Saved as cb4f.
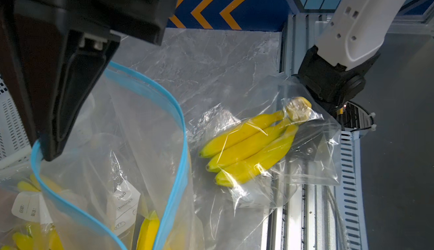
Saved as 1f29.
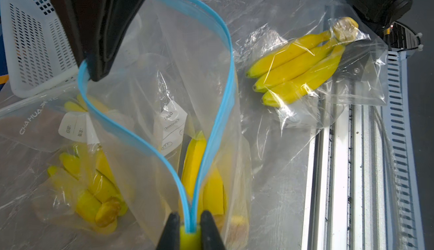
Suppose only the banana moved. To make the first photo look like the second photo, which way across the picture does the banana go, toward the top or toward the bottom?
toward the top

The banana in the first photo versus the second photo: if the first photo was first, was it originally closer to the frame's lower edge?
yes

